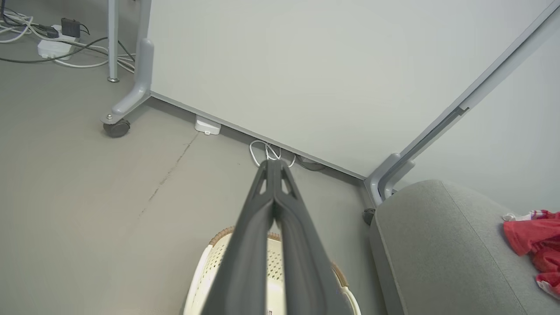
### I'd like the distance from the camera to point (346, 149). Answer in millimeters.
Around 832 mm

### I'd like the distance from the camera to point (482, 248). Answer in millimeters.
Around 408 mm

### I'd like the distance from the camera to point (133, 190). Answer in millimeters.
Around 528 mm

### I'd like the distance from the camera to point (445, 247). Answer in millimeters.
Around 452 mm

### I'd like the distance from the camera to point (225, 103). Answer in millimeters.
Around 733 mm

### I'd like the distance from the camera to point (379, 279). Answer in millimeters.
Around 600 mm

